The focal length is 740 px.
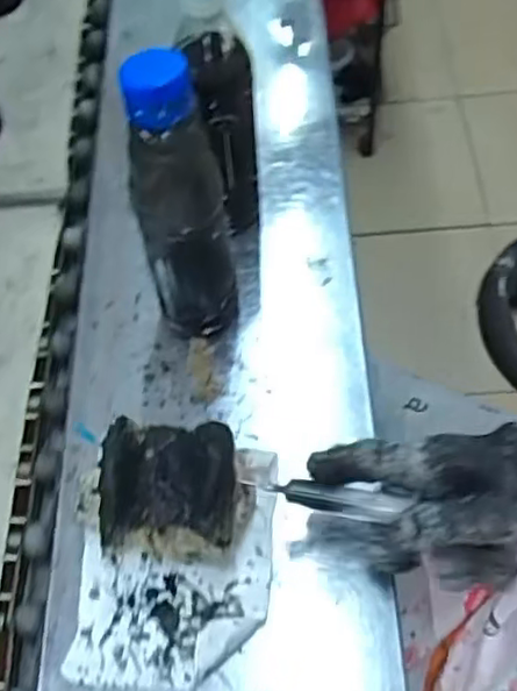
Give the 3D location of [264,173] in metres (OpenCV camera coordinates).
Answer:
(0.005, -0.153, 0.673)

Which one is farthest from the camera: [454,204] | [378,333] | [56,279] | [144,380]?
[454,204]

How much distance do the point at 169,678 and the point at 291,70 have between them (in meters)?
0.63

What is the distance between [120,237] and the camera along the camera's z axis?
0.65m

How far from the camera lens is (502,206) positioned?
1.81 metres

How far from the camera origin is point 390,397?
58.0cm

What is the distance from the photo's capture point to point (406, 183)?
1.72 m

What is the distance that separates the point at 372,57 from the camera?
1663 millimetres

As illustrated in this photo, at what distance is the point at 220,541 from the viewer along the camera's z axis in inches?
17.85

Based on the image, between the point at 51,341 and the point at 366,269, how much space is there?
99.6 centimetres

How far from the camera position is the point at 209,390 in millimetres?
562

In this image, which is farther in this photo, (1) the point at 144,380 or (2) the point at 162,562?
(1) the point at 144,380

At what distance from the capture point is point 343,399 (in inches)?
21.90

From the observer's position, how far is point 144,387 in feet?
1.85

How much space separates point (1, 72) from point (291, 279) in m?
0.45

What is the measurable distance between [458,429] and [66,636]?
315 millimetres

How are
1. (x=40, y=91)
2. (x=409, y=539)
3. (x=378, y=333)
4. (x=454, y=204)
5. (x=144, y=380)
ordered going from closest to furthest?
(x=409, y=539) < (x=144, y=380) < (x=40, y=91) < (x=378, y=333) < (x=454, y=204)

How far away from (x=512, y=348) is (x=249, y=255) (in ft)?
2.98

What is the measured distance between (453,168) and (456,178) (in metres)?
0.02

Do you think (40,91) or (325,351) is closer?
(325,351)

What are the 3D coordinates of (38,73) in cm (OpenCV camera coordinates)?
(-24.3, -29.8, 82.9)

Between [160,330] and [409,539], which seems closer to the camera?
[409,539]

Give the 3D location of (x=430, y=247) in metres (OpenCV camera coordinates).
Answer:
(0.348, -0.197, 1.528)
